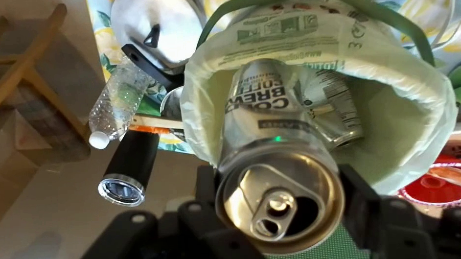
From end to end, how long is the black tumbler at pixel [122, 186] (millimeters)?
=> 151 mm.
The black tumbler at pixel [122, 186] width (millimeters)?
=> 80 mm.
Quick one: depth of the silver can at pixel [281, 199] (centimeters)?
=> 14.1 cm.
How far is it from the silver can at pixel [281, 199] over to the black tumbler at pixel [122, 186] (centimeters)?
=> 58.2 cm.
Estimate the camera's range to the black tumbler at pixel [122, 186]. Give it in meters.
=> 0.685 m.
